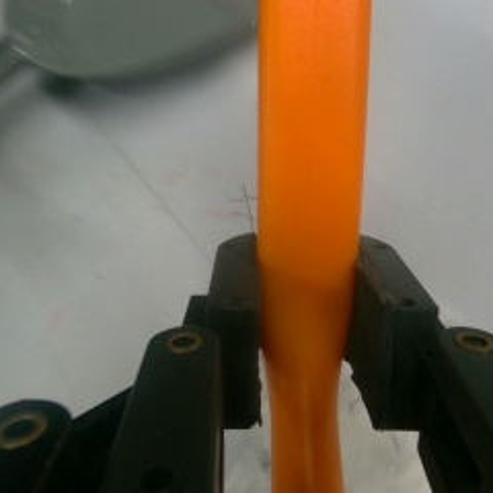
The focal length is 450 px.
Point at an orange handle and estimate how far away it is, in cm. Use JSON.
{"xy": [313, 29], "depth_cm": 8.0}
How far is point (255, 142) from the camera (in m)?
0.236
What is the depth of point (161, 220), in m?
0.234
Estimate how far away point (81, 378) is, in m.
0.213
